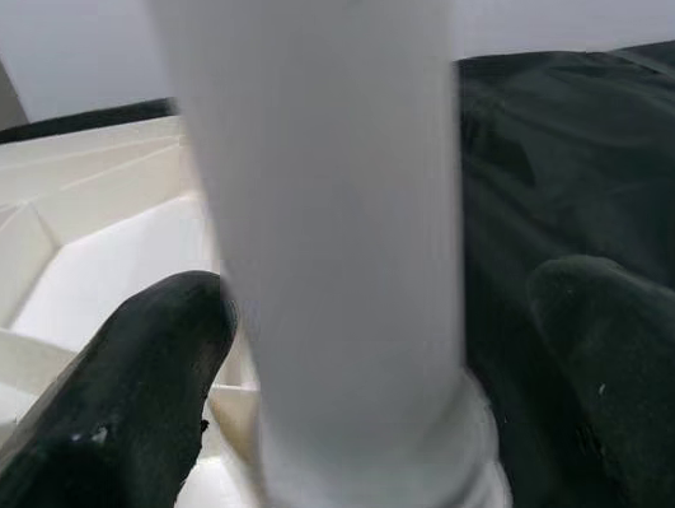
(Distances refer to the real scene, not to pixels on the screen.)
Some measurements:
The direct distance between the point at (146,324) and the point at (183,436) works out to 16 millimetres.
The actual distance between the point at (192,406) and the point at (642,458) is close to 60 millimetres.
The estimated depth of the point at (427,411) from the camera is 77 millimetres.
